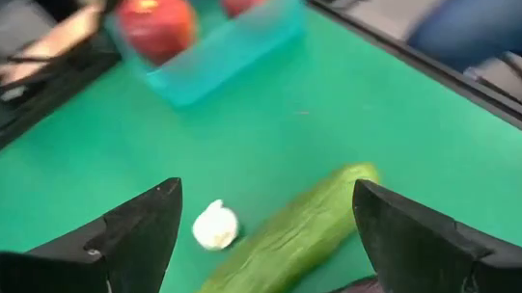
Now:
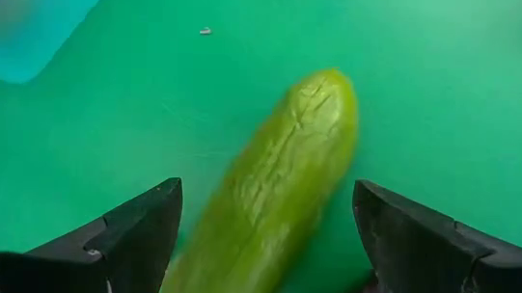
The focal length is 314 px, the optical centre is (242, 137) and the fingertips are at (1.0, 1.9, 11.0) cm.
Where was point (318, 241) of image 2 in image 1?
[329, 262]
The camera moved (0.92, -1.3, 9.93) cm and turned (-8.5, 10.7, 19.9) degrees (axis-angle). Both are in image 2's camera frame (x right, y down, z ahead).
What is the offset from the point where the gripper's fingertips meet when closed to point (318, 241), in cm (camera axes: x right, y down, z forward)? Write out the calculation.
In image 1: (329, 262)
Lens distortion: small
Without the rotation = (329, 262) rotated by (8.5, -10.7, -19.9) degrees = (293, 184)
Disparity in y = 184 - 241 = -57 px
Pixels from centre = 184 - 137 = 47 px
Depth = (focal length × move down - pixels from centre × move ahead) / disparity = (314 × (-1.3) - 47 × 9.93) / (-57) = (-408.2 - 466.71) / (-57) = -874.91 / (-57) = 15.3 cm
Right of the camera = (x - centre x) × depth / focal length = (318 - 242) × 15.3 / 314 = 3.7 cm
Down from the camera = (y - centre y) × depth / focal length = (241 - 137) × 15.3 / 314 = 5.1 cm
Offset = (right, down, depth) - fingertips = (3.7, 5.1, 15.3) - (1.0, 1.9, 11.0) = (2.7, 3.2, 4.3) cm
Would the fingertips close on that exact spot? no
